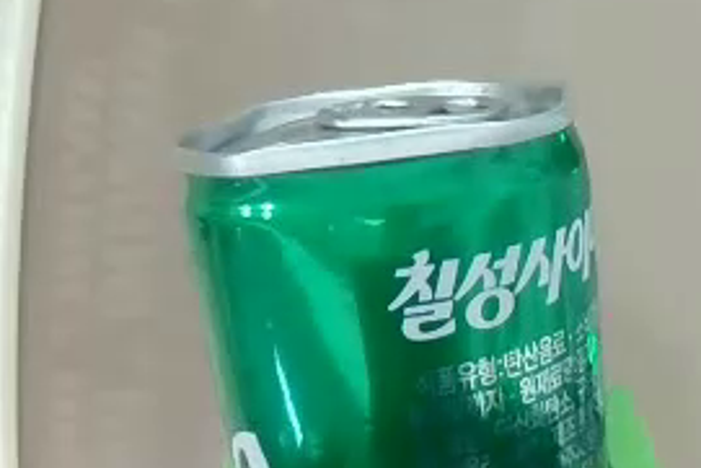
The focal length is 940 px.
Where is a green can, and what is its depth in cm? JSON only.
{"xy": [415, 378], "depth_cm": 10.0}
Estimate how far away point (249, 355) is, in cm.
10.5
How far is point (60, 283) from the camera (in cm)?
37.9
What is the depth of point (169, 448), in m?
0.382
